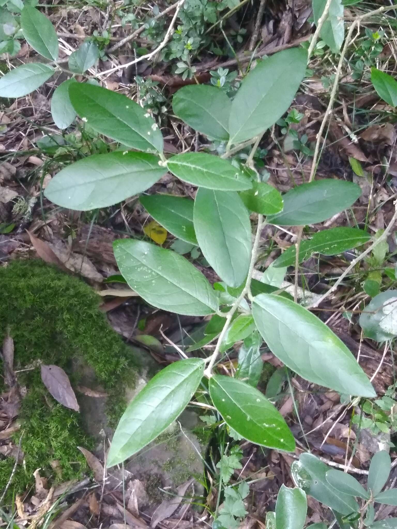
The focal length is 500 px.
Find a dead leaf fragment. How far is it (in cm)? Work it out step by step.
Location: (59, 386)
Edge pixels: (43, 364), (76, 411)
Size in pixels = √((76 − 43)² + (411 − 364)²) = 57 px
Real size ≈ 5.0 cm
Depth = focal length × real size / size in pixels = 500 × 5.0 / 57 = 43.9 cm
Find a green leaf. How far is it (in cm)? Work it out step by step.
Location: (308, 346)
Edge pixels: (254, 300), (370, 397)
Size in pixels = √((370 − 254)² + (397 − 300)²) = 151 px
Real size ≈ 8.4 cm
Depth = focal length × real size / size in pixels = 500 × 8.4 / 151 = 27.8 cm
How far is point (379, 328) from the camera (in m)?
0.418
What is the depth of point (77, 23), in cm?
58.4
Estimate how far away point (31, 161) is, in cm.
55.7
